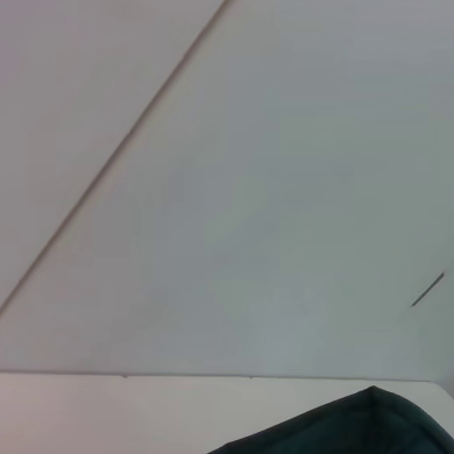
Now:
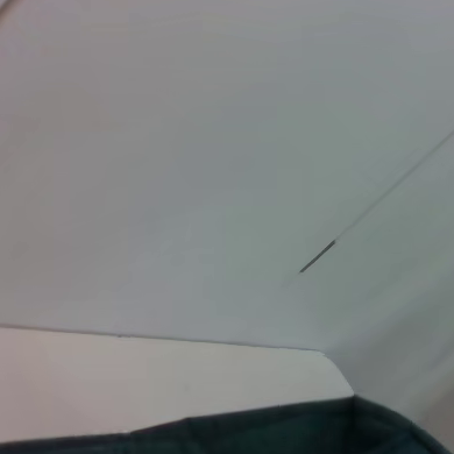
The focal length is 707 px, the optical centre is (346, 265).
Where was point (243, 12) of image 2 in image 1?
[353, 77]
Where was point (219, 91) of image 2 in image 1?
[334, 148]
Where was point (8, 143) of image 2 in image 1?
[161, 214]
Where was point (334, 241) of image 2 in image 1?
[443, 274]
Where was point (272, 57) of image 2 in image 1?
[380, 113]
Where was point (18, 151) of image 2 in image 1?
[168, 220]
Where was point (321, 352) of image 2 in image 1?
[435, 382]
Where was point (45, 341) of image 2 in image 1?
[191, 386]
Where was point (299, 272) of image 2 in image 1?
[411, 307]
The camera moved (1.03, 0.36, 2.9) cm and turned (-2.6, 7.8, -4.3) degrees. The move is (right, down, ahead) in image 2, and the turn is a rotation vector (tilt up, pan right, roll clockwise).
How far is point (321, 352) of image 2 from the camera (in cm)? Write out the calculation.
In image 1: (435, 382)
Lens distortion: small
With the camera's turn undone = (435, 382) rotated by (2.6, -7.8, 4.3) degrees = (330, 351)
Shift in x = 330 - 321 = 9 px, too small to triangulate
Depth ≈ 86.3 cm
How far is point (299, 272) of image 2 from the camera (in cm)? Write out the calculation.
In image 1: (411, 307)
Lens distortion: small
With the camera's turn undone = (411, 307) rotated by (2.6, -7.8, 4.3) degrees = (312, 276)
Shift in x = 312 - 299 = 13 px
Pixels from centre = 312 - 346 = -34 px
Depth = (focal length * move right - pixels from centre * move ahead) / shift = (707 * 1.03 - (-34) * 2.9) / 13 = (728.21 - (-98.6)) / 13 = 826.81 / 13 = 63.6 cm
